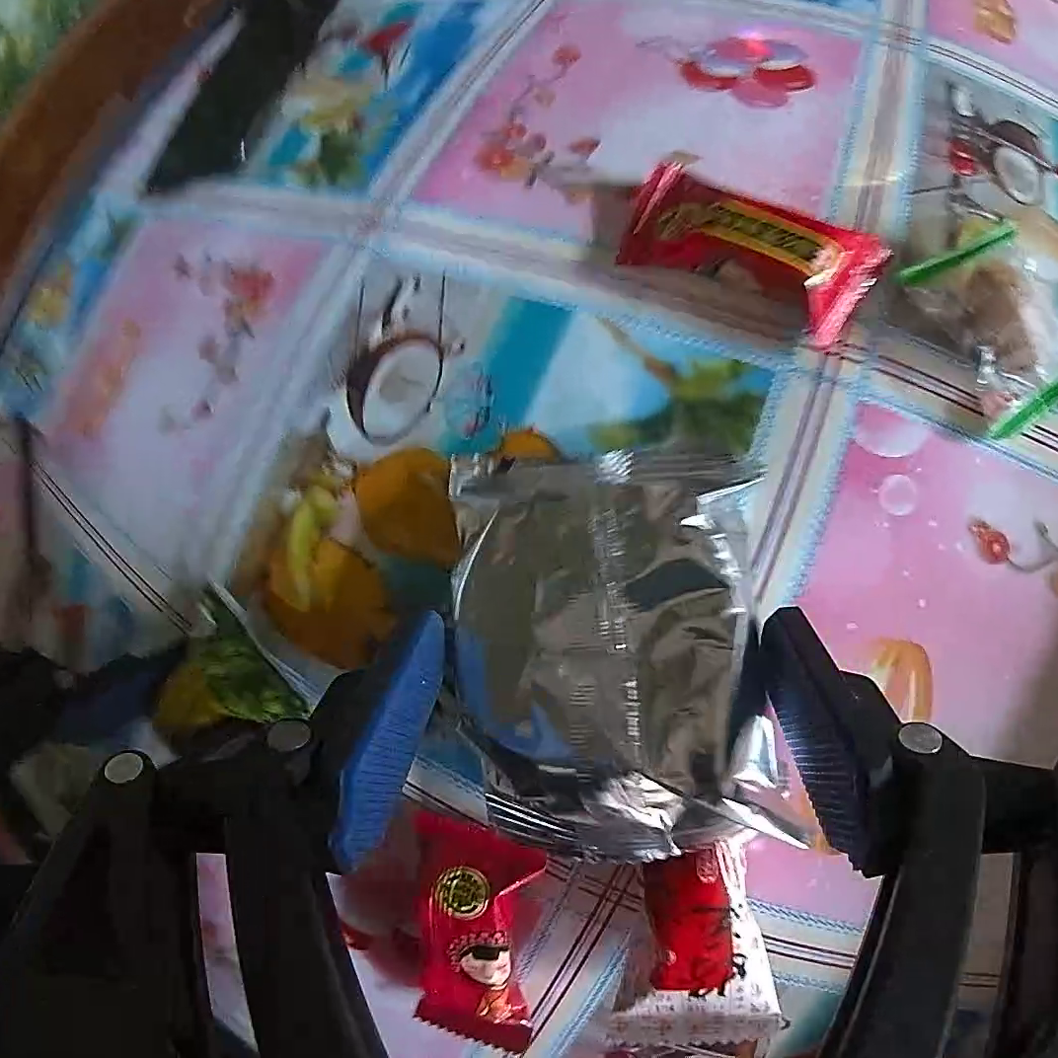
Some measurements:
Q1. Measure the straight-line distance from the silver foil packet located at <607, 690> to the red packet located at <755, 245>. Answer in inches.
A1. 4.1in

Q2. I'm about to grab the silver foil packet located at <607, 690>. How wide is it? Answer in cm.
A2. 5.4cm

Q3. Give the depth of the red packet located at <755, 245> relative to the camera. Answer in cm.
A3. 13.6cm

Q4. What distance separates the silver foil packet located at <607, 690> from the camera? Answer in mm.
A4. 99mm

